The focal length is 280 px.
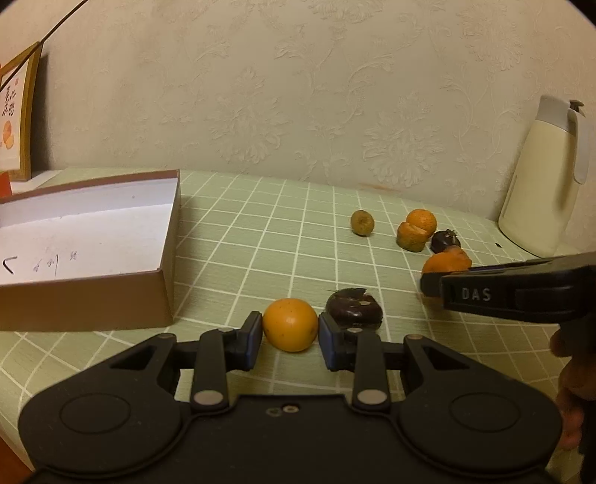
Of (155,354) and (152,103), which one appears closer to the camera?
(155,354)

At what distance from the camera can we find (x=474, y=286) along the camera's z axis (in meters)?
0.12

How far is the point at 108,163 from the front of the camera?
0.47 m

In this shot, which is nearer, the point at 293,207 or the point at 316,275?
the point at 316,275

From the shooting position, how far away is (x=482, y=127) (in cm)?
36.8

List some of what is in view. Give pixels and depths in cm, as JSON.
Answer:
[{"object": "bench", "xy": [261, 253], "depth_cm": 25.7}, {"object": "open brown cardboard box", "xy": [164, 268], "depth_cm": 15.7}, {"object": "wrinkled dark brown fruit", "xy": [354, 309], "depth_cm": 17.5}]

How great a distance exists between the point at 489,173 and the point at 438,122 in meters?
0.14

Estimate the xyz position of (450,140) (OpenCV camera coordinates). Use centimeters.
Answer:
(27.1, -19.2, 39.3)

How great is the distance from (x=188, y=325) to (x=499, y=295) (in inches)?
7.23

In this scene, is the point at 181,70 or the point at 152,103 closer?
the point at 181,70

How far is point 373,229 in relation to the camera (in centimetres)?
30.6

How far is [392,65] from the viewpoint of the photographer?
345 millimetres

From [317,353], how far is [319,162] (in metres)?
0.35

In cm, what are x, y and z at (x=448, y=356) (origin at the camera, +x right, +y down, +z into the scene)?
(5.2, 3.5, 7.8)

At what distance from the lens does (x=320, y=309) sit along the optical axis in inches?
7.99

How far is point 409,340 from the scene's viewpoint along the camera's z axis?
0.09m

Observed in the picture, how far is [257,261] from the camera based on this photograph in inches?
9.70

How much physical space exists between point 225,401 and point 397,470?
4.3 centimetres
